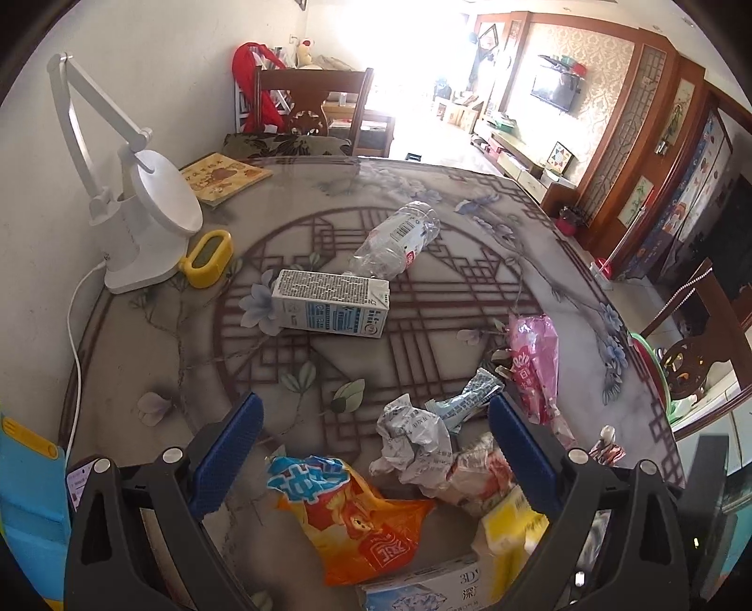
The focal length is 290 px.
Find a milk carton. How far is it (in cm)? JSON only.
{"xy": [332, 302], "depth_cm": 25.7}
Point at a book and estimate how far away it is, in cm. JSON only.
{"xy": [221, 176], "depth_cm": 46.8}
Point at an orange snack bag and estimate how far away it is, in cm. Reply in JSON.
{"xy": [353, 517], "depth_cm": 15.6}
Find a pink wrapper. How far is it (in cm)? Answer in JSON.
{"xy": [536, 367], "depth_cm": 24.3}
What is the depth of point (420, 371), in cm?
28.8
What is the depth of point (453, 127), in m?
3.684
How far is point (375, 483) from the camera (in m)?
0.214
